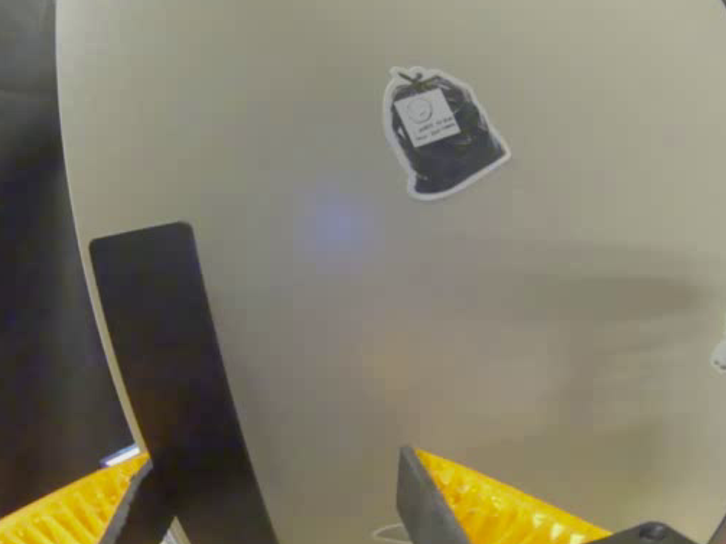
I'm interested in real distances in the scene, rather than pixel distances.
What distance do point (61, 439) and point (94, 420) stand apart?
93mm

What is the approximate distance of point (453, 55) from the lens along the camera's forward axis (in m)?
0.155

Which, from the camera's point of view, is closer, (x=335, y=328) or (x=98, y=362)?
(x=335, y=328)

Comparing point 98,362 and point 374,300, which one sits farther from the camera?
point 98,362

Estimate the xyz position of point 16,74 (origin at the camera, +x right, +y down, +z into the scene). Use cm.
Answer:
(-62.1, -42.4, 62.2)

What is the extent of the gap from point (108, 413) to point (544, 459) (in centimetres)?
89.4

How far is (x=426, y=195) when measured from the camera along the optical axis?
0.156m

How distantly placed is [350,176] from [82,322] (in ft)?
2.746

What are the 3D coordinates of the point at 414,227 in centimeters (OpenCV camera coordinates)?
(1.7, -1.7, 15.6)

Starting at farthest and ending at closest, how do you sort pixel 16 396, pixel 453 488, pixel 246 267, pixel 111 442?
pixel 111 442
pixel 16 396
pixel 246 267
pixel 453 488

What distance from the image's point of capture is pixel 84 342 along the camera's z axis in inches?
30.78

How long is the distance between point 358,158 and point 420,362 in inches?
3.21

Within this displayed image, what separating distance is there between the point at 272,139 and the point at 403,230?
5.6cm

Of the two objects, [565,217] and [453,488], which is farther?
[565,217]

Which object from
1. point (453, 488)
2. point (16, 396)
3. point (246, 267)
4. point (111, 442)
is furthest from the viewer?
point (111, 442)

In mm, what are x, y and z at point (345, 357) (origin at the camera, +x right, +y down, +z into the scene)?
(-5, 32, 154)

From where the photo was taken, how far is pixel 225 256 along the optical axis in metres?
0.148

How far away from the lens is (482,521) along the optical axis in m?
0.102

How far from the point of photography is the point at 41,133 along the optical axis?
70.4 cm

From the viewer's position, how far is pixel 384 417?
0.514ft

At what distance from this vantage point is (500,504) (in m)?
0.109

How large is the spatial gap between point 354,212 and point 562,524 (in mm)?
123

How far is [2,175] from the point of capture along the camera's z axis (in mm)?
613
